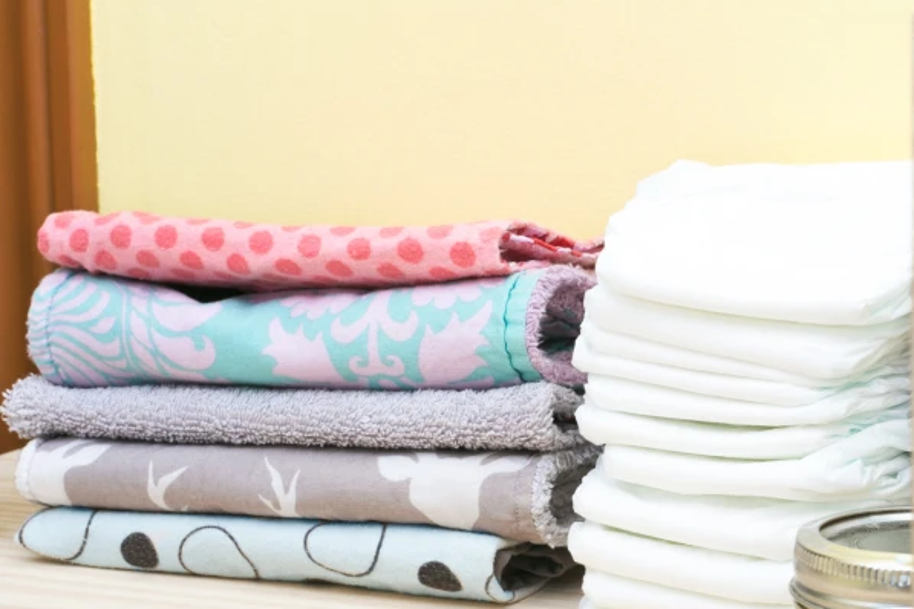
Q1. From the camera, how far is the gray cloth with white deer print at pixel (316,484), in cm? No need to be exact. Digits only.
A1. 69

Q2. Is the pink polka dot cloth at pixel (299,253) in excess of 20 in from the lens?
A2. yes

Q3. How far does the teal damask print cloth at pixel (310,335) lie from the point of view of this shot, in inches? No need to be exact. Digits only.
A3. 28

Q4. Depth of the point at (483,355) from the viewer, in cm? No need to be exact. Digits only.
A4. 68

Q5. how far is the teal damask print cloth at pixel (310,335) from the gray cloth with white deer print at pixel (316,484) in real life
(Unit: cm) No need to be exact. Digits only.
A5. 5

